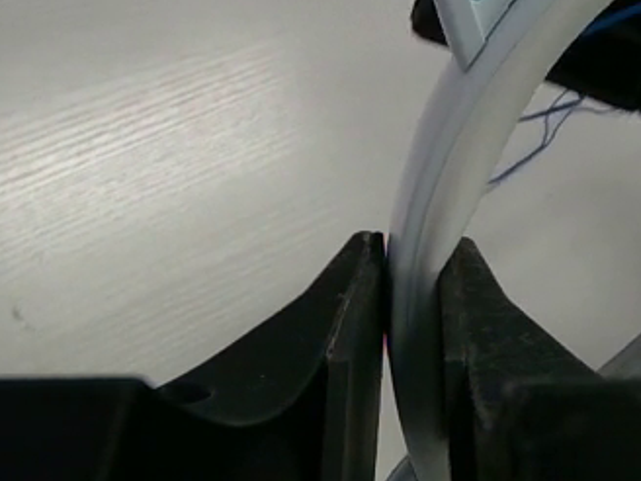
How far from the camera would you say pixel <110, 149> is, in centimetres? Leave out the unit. 40.6
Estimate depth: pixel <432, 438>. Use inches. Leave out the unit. 5.1
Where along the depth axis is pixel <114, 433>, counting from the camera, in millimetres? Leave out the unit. 39
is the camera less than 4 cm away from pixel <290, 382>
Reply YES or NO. NO
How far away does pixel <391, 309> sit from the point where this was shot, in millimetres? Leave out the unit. 126
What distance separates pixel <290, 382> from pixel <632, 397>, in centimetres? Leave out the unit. 5.3
